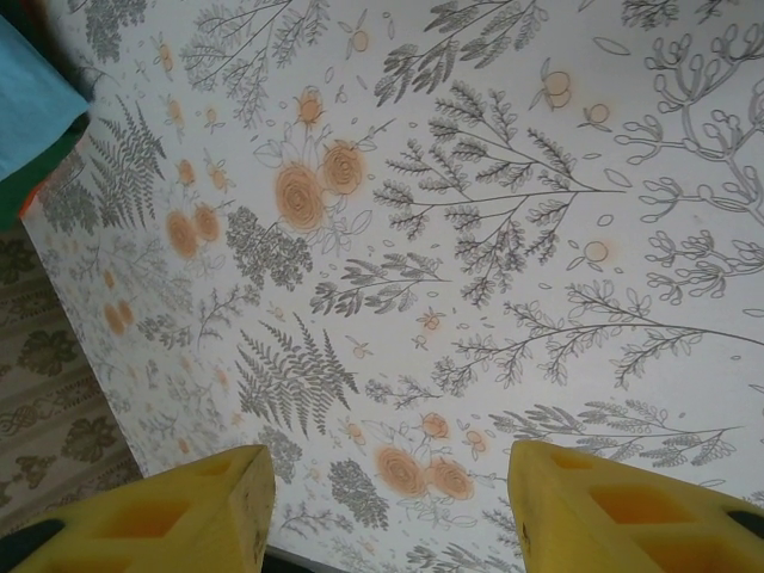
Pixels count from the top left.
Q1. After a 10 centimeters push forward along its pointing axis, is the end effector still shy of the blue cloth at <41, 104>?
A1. yes

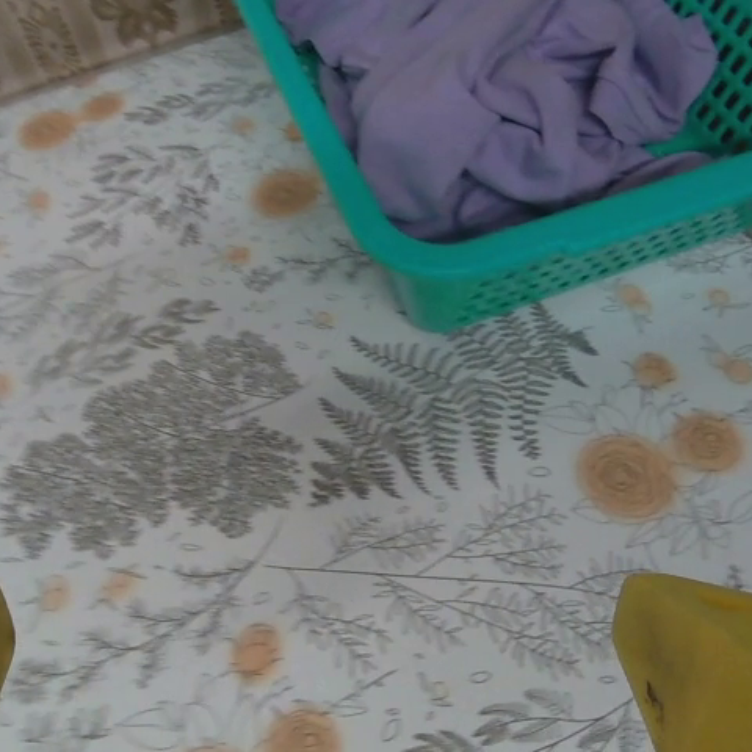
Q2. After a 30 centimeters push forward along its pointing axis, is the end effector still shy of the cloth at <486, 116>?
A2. no

